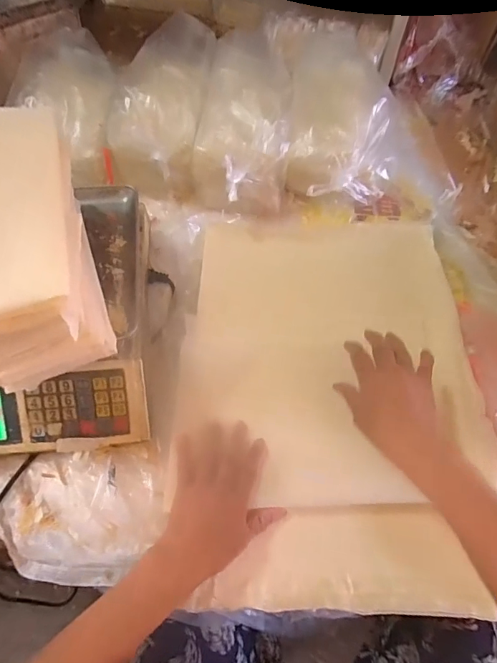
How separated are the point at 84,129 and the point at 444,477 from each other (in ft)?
2.152

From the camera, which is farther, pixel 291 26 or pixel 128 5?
pixel 128 5

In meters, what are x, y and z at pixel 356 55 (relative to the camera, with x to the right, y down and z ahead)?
(0.177, -0.449, 0.692)

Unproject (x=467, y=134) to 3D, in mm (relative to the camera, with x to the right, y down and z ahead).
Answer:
(398, -358, 772)

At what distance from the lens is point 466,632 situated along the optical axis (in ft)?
1.452

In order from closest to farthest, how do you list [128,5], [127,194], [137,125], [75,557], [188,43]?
[75,557]
[127,194]
[137,125]
[188,43]
[128,5]

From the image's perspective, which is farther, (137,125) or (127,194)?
(137,125)

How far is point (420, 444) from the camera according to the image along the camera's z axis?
14.32 inches

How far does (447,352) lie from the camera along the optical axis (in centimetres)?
52.9

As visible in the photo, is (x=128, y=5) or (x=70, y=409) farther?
(x=128, y=5)

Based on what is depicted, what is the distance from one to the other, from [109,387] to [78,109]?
0.446m

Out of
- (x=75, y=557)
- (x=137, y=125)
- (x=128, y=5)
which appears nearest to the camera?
(x=75, y=557)

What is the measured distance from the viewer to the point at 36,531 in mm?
450

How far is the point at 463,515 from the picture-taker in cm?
32.8

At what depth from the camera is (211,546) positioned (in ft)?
1.295

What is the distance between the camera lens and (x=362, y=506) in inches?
18.16

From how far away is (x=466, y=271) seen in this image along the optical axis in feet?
2.049

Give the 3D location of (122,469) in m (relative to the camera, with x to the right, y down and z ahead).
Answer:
(-0.138, 0.152, 0.467)

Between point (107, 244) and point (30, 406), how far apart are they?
0.205m

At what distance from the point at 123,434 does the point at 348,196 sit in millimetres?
478

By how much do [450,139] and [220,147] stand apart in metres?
0.435

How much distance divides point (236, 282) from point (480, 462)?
1.239 feet

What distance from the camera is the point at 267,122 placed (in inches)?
22.75
